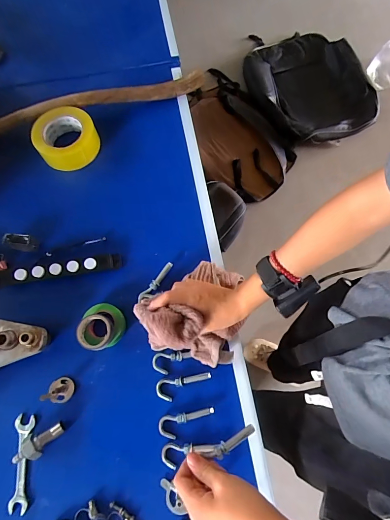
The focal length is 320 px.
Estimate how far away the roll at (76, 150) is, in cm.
64.9
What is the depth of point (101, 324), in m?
0.508
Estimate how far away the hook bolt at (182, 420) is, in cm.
48.6
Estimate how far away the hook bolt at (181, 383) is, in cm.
50.8
